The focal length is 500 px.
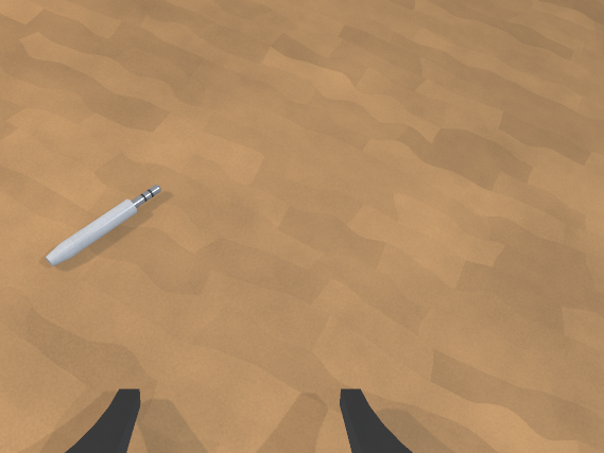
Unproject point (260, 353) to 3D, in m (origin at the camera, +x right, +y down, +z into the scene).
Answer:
(-0.015, 0.046, 0.177)

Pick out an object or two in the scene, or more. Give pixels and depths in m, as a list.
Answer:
- plug (99,227): 0.183 m

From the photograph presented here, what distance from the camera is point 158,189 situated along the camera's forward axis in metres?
0.20

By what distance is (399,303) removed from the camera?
0.20 m

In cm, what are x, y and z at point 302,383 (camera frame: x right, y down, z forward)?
(0.0, 5.5, 17.5)

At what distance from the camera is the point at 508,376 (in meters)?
0.19

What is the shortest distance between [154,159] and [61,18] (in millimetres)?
104

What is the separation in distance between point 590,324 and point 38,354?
0.21 meters

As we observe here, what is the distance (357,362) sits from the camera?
0.18m

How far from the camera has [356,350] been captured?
186mm

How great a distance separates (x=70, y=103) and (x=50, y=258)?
8.3 centimetres

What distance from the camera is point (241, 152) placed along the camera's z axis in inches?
8.86

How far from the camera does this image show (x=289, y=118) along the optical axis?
0.796 ft

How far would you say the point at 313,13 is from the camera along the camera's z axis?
0.961 feet
